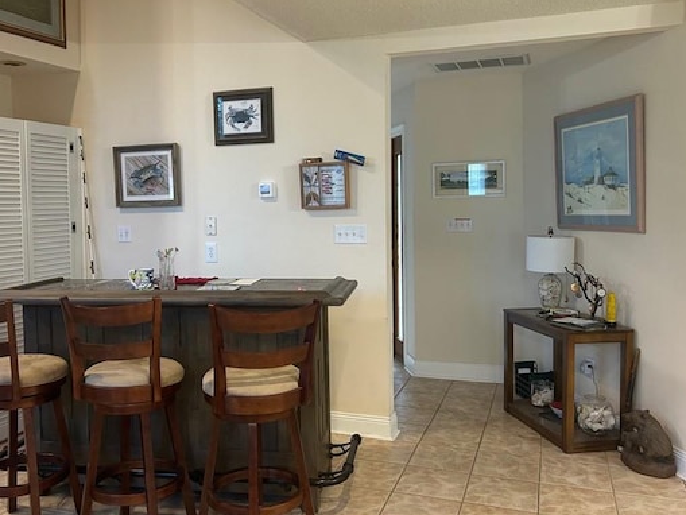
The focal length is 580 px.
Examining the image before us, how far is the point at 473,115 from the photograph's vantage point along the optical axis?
4.56 meters

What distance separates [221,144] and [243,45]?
25.3 inches

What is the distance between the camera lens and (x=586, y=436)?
3.45 m

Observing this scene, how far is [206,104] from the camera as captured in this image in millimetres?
3719

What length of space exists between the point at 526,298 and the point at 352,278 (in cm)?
168

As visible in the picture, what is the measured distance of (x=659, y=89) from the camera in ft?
10.4

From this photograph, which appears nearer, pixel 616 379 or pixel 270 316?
pixel 270 316

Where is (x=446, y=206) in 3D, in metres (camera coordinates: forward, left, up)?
(4.69, -0.83, 0.41)

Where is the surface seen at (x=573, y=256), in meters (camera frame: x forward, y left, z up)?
(3.90, -1.50, 0.01)

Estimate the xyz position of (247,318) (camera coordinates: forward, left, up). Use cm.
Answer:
(218, 36, -23)

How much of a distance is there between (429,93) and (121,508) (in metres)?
3.57

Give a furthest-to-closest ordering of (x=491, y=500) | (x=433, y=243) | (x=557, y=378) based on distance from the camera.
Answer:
(x=433, y=243)
(x=557, y=378)
(x=491, y=500)

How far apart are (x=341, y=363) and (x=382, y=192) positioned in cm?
108

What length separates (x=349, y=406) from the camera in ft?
12.0

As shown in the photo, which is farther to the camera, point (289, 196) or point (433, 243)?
point (433, 243)

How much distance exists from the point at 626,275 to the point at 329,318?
1751 mm

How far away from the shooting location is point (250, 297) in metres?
2.48

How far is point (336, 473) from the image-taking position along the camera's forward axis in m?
2.77

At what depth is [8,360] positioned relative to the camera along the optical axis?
2.48 m

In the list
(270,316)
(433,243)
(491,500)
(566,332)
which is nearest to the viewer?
(270,316)

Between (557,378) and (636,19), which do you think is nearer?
(636,19)

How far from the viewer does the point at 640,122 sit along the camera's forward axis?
3.29 m

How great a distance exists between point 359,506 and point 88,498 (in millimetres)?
1199
